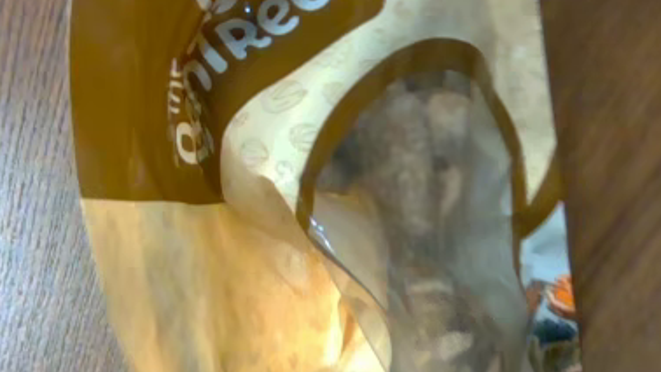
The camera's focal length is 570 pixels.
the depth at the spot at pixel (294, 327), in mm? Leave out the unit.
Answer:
114
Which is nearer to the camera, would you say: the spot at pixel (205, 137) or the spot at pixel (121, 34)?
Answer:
spot at pixel (121, 34)
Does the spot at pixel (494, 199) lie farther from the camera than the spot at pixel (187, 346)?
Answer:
yes
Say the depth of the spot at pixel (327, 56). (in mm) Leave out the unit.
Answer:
105
